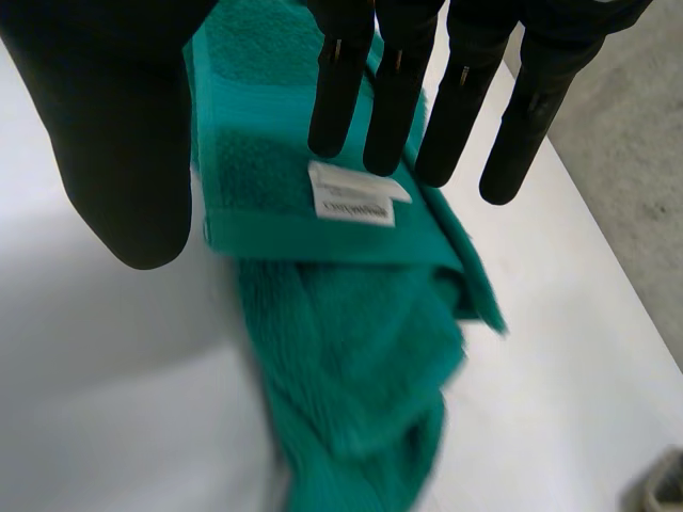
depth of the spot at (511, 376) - 0.33 m
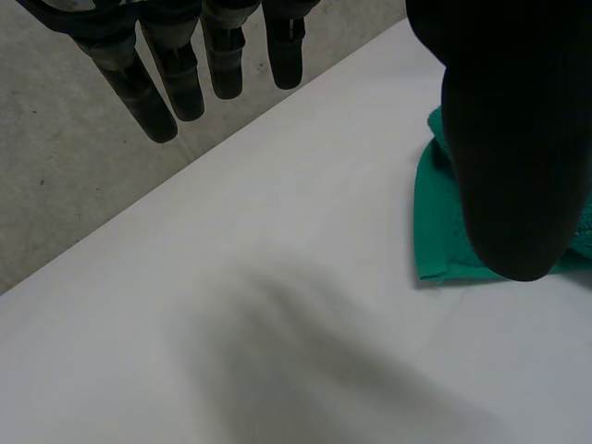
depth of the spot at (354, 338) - 0.24 m
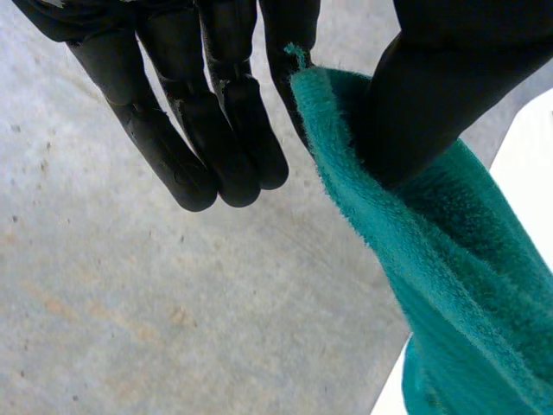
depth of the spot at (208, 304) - 0.63 m
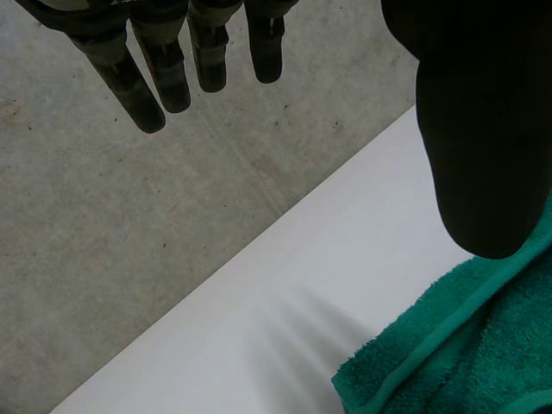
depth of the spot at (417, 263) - 0.34 m
